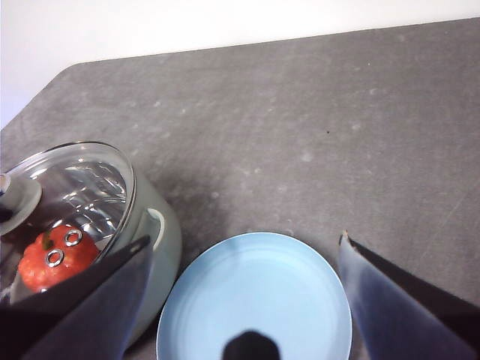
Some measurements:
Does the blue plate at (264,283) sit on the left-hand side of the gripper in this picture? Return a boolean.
false
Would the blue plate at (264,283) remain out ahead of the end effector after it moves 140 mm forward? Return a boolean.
true
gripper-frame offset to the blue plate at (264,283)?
21 mm right, 176 mm down and 199 mm forward
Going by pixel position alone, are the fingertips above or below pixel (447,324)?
above
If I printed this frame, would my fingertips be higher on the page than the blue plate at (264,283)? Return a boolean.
true
